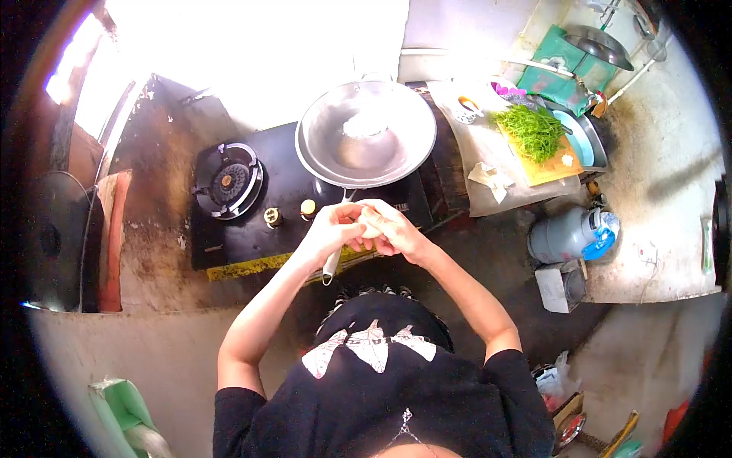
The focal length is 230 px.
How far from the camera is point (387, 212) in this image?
0.374 m

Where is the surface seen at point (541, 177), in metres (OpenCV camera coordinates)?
(0.563, -0.189, 0.629)

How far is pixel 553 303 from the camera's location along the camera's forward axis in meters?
1.162

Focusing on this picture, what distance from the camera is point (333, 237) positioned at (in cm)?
31.6

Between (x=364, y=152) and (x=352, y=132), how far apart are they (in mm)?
83

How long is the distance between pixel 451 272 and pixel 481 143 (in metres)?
0.515

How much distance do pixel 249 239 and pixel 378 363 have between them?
0.542m

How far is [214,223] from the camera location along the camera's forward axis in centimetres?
57.1

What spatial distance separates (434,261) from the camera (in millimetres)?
352

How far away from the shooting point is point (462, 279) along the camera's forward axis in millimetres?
352

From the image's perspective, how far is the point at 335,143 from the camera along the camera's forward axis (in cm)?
62.3

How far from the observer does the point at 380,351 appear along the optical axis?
0.235m

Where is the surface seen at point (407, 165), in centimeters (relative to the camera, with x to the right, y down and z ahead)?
(7.4, -15.4, 51.8)

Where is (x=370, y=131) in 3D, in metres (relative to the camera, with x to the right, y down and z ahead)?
(-0.013, -0.294, 0.633)

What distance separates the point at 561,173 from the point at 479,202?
416 millimetres

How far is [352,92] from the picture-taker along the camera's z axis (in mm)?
523
